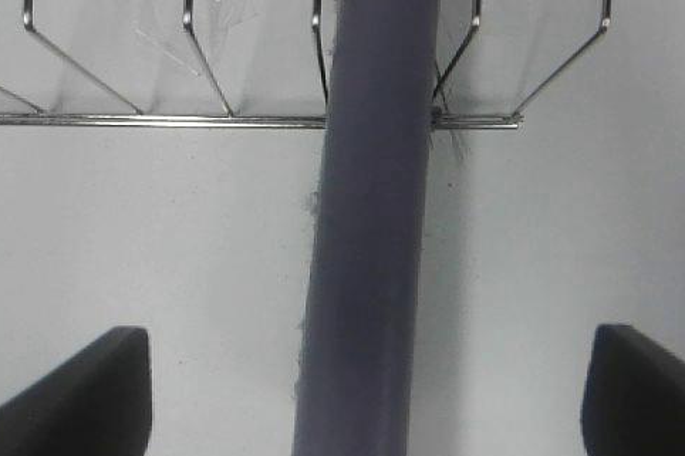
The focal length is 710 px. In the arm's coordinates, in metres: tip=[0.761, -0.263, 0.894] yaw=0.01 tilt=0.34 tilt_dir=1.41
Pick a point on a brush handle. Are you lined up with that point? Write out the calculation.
Brush handle: at (368, 230)
Where the gripper would land: (350, 311)
Error right in the image ~ 0.005 m
Error up in the image ~ 0.020 m
Image right, in the arm's axes = (cos(yaw), sin(yaw)) = (cos(0.01), sin(0.01)) = (1.000, 0.010)
Image up, in the arm's axes = (-sin(yaw), cos(yaw)) = (-0.010, 1.000)
Move = error right * image right + error up * image up = 0.005 * (1.000, 0.010) + 0.020 * (-0.010, 1.000) = (0.005, 0.020) m
New position = tip + move = (0.761, -0.263) + (0.005, 0.020) = (0.766, -0.243) m
Distance to move = sqrt(0.005**2 + 0.020**2) = 0.021 m
Lined up (within 0.02 m)? 0.021 >= 0.02, so no
